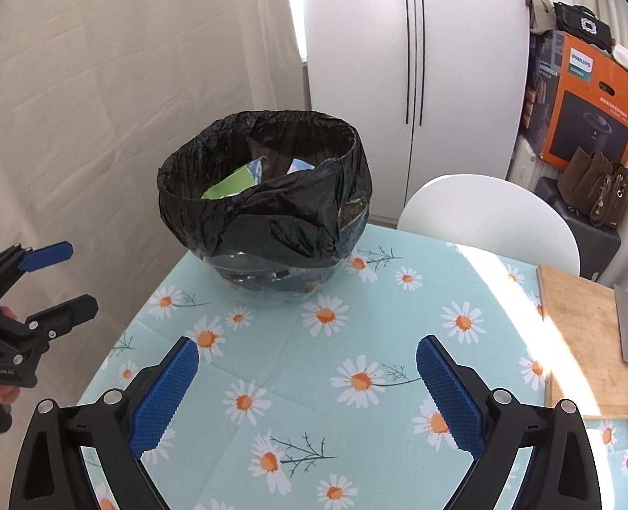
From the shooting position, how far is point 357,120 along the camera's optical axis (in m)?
1.204

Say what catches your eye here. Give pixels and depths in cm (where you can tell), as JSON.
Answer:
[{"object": "wooden cutting board", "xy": [587, 337]}, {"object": "white chair", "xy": [493, 220], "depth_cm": 42.9}, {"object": "curtain", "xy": [103, 99], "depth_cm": 36.3}, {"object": "green wrapper", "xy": [233, 184], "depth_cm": 37.6}]

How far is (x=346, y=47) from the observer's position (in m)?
0.953

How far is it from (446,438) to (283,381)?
0.639 feet

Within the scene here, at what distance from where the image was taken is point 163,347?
0.321 metres

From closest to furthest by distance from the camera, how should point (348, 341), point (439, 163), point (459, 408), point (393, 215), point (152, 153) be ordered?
1. point (459, 408)
2. point (348, 341)
3. point (152, 153)
4. point (439, 163)
5. point (393, 215)

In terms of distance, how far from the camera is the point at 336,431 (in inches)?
9.56

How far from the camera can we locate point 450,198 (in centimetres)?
45.9

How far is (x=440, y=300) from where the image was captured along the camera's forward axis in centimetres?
34.4

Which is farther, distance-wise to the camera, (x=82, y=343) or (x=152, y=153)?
(x=152, y=153)

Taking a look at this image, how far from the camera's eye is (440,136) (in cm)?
108.9

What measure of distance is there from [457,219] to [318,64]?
3.407ft

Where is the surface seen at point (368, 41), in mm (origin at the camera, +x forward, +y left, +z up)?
(900, -239, 913)

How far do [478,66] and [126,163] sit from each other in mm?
1266

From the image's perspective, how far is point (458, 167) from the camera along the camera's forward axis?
3.778 feet

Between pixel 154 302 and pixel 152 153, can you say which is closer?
pixel 154 302

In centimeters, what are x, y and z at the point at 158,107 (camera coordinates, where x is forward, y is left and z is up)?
(50.1, 35.7, 34.7)

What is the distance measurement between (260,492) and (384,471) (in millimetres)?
126
